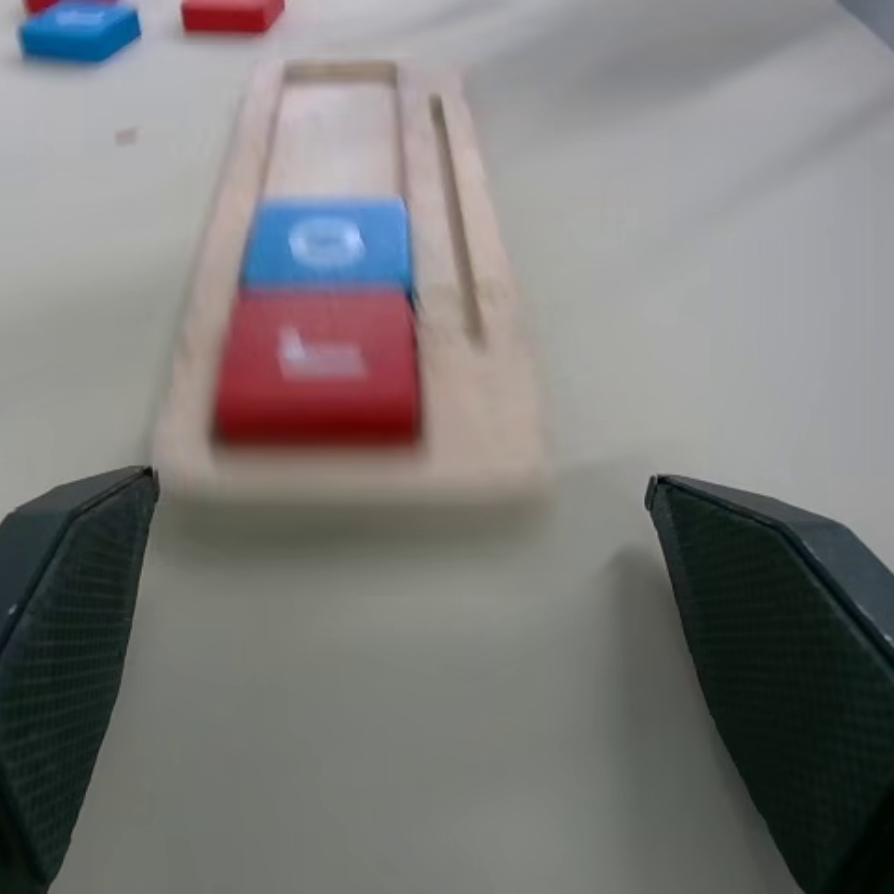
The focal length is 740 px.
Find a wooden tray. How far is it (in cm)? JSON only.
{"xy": [349, 468], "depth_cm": 10.1}
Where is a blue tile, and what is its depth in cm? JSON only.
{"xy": [82, 28], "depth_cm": 23.4}
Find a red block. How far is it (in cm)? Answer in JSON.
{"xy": [317, 365], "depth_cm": 10.5}
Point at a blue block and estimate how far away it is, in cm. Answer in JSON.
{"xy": [328, 244], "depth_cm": 12.7}
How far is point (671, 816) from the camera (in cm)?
7.9
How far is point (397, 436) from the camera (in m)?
0.101
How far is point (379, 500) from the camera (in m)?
0.100
